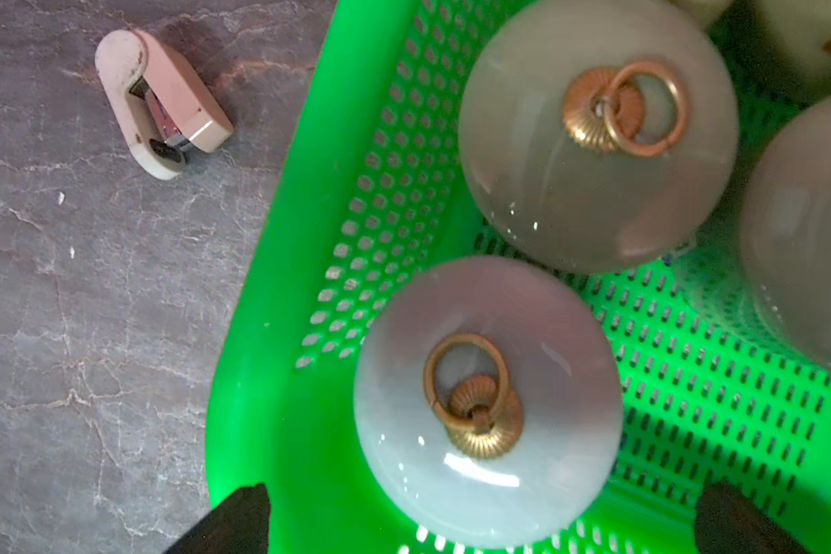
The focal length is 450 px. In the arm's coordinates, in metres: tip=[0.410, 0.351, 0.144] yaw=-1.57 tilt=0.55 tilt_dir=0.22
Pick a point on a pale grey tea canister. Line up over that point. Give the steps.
Pale grey tea canister: pixel (486, 405)
Spot straight below the gripper: (492, 457)
Gap right in the image ~ -0.002 m
Gap up in the image ~ 0.014 m
Image right, in the arm's axes = (cos(yaw), sin(yaw)) = (cos(-1.57), sin(-1.57)) = (0.001, -1.000)
Image up, in the arm's axes = (-sin(yaw), cos(yaw)) = (1.000, 0.001)
Move = gap right * image right + gap up * image up = -0.002 * (0.001, -1.000) + 0.014 * (1.000, 0.001) = (0.014, 0.002) m
New position = tip + move = (0.410, 0.351) + (0.014, 0.002) = (0.424, 0.353) m
Length of the move = sqrt(0.014**2 + 0.002**2) = 0.014 m
Lined up before moving (within 0.02 m)? 0.014 < 0.02, so yes
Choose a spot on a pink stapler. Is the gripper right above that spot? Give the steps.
Pink stapler: pixel (160, 104)
Spot straight below the gripper: (492, 457)
Gap right in the image ~ -0.176 m
Gap up in the image ~ 0.130 m
Image right, in the arm's axes = (cos(yaw), sin(yaw)) = (cos(-1.57), sin(-1.57)) = (0.001, -1.000)
Image up, in the arm's axes = (-sin(yaw), cos(yaw)) = (1.000, 0.001)
Move = gap right * image right + gap up * image up = -0.176 * (0.001, -1.000) + 0.130 * (1.000, 0.001) = (0.130, 0.176) m
New position = tip + move = (0.410, 0.351) + (0.130, 0.176) = (0.540, 0.527) m
Length of the move = sqrt(0.130**2 + 0.176**2) = 0.219 m
Lined up (within 0.02 m)? 0.219 >= 0.02, so no
